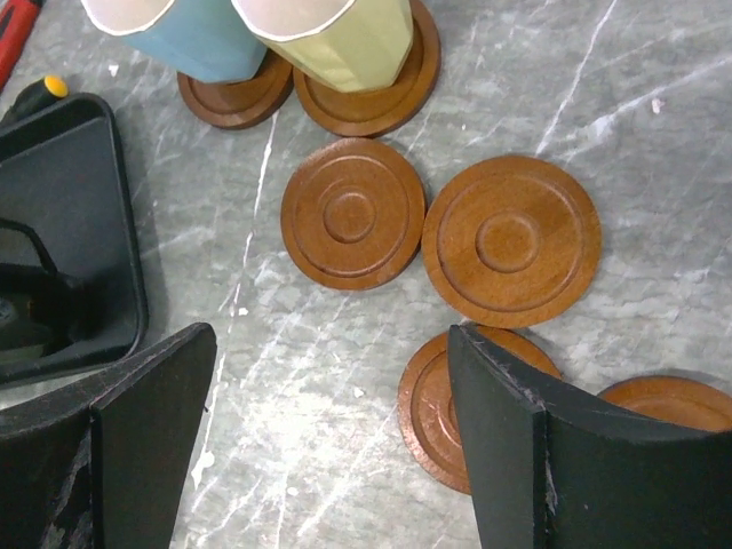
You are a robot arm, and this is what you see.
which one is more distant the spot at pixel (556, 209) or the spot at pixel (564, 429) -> spot at pixel (556, 209)
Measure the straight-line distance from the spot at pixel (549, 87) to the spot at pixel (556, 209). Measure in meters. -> 0.08
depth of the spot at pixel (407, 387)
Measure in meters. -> 0.34
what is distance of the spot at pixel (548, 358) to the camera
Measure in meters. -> 0.31
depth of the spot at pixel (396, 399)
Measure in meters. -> 0.34
